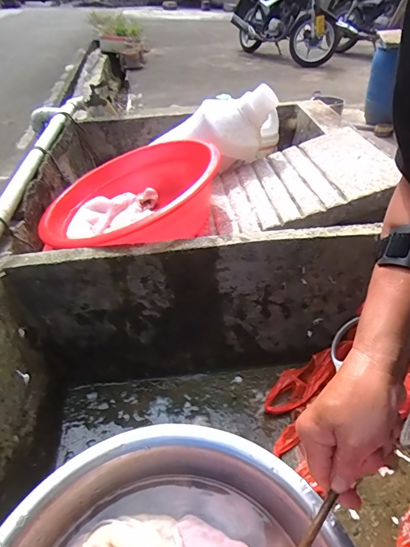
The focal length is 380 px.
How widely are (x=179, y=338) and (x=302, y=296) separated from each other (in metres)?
0.189

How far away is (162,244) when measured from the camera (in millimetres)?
500

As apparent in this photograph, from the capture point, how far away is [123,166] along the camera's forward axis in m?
0.718

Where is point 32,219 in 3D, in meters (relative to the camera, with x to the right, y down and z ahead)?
(-0.269, -0.084, 0.593)

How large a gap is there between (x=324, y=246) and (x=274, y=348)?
0.177 m

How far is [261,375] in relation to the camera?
0.586 meters

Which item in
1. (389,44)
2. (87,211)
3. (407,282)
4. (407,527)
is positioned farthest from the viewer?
(389,44)

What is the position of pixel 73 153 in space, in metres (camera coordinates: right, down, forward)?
(-0.281, -0.254, 0.808)

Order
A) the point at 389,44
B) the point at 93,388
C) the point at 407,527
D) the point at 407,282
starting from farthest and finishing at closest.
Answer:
the point at 389,44 > the point at 93,388 > the point at 407,527 > the point at 407,282

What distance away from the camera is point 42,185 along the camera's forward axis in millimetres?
642

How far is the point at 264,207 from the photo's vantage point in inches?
23.75

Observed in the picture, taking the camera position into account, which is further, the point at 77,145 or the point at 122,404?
the point at 77,145

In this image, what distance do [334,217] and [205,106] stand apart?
31.8cm

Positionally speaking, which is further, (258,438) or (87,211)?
(87,211)

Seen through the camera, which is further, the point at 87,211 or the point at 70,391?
the point at 87,211

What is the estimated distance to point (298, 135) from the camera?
922mm

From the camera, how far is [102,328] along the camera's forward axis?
1.752 feet

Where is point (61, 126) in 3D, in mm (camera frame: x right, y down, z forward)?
(-305, -312, 807)

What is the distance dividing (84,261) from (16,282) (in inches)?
3.53

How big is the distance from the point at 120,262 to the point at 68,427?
243 millimetres

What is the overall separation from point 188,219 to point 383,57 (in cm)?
228.7

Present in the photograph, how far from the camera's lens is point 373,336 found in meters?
0.297

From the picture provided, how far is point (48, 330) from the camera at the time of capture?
52.9 cm
